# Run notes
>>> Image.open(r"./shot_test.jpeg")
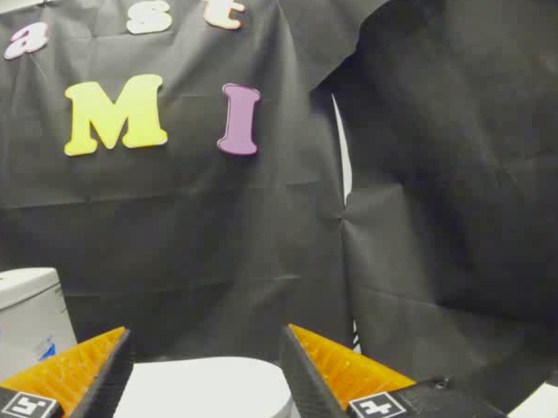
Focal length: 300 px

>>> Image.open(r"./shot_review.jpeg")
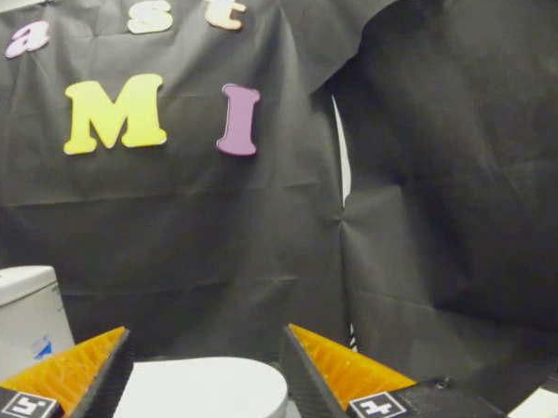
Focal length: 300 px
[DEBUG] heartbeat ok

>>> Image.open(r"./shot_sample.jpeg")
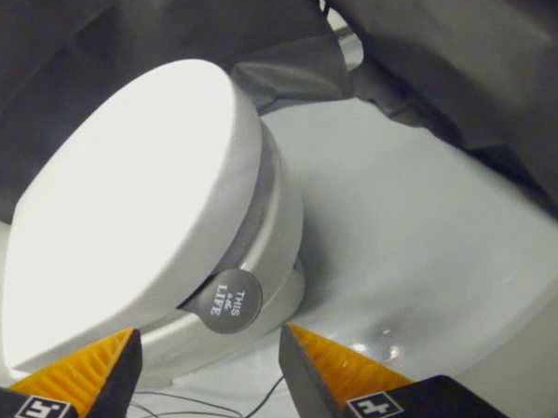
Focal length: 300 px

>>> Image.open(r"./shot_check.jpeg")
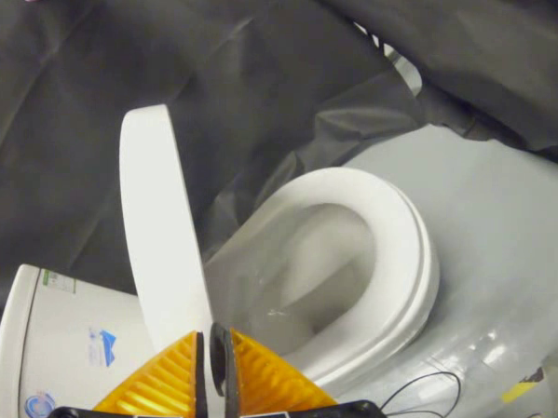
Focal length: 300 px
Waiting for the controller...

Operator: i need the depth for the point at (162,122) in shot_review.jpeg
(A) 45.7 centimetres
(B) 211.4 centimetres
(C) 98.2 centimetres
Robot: C
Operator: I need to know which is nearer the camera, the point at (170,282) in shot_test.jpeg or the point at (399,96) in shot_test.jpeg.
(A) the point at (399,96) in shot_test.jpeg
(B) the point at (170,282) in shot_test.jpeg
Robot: A
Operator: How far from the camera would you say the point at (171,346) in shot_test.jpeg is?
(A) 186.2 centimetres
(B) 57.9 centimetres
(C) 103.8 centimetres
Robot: C
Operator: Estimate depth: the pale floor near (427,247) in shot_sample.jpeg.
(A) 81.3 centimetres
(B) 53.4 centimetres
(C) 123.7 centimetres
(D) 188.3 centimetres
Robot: B
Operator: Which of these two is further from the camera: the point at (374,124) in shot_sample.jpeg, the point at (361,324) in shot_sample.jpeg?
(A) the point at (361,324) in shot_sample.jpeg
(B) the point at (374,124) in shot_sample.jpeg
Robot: B
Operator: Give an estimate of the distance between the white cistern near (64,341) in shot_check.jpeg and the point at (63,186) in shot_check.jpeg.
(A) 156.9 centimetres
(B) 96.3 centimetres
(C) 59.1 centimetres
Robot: C
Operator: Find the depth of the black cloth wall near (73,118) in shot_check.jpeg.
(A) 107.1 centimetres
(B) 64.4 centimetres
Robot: B
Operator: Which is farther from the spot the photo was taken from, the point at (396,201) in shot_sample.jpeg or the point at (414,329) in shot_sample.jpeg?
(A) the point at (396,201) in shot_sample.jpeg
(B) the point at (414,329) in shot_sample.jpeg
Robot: A
